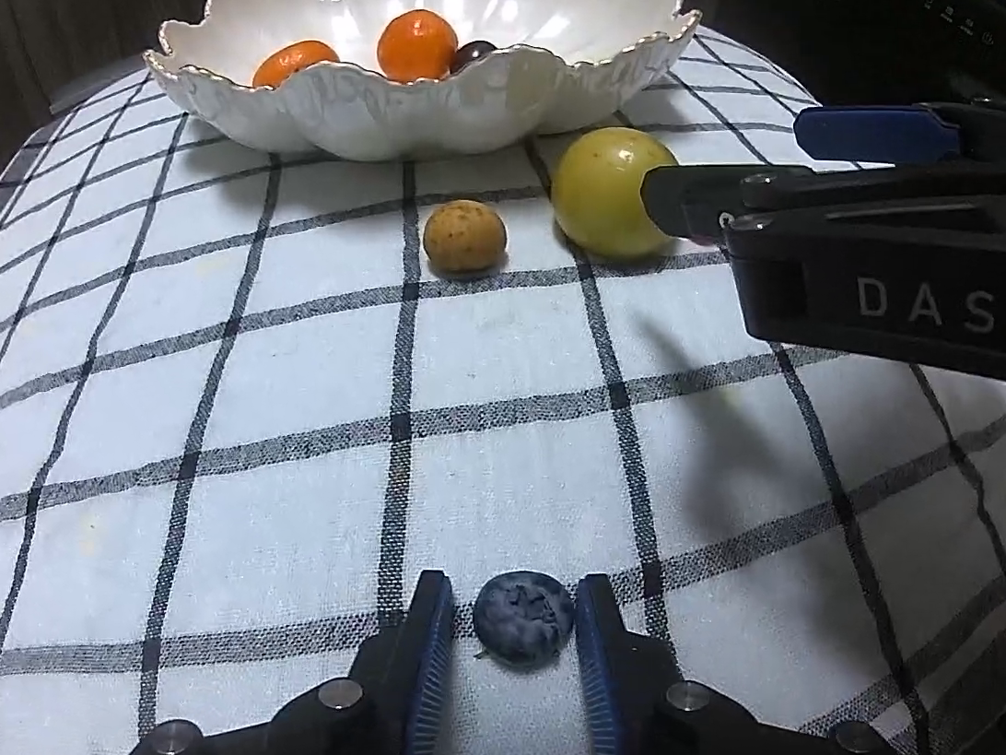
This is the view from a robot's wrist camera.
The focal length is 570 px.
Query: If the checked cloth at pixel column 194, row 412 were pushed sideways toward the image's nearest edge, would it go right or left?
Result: Left.
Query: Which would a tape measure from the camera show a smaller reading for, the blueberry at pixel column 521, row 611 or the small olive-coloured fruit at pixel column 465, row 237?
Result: The blueberry.
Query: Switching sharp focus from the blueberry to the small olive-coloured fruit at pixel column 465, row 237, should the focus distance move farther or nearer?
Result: Farther.
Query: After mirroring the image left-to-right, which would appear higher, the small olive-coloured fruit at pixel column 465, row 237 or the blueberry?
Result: The small olive-coloured fruit.
